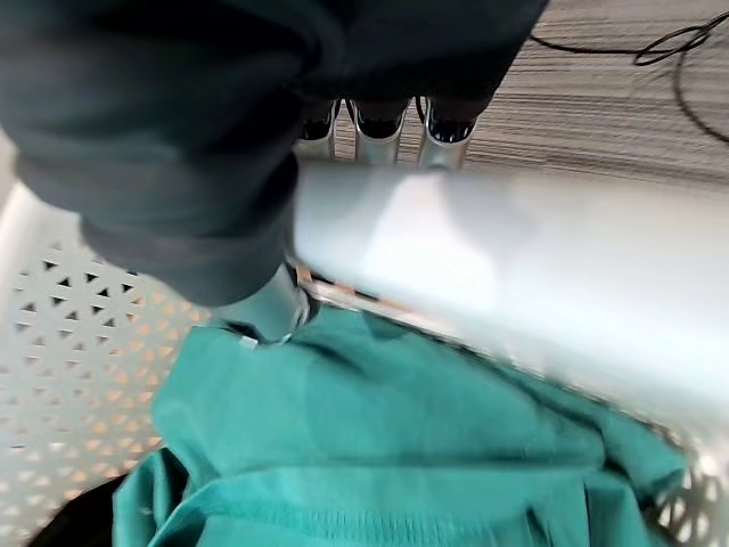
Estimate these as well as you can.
The surface at (575, 531) has a depth from the camera of 11 cm.
Measured in 3D, the distance from the surface at (379, 49) to the surface at (565, 288) is 6 cm.
From the viewpoint of this photo, the surface at (149, 253) is 8 cm away.
A string stretched from the surface at (399, 310) to the surface at (575, 531) would measure 9 cm.
In camera coordinates, the surface at (399, 310) has a depth of 12 cm.
Measured from the camera, the surface at (677, 303) is 7 cm away.
In this image, the depth of the surface at (565, 288) is roughly 7 cm.
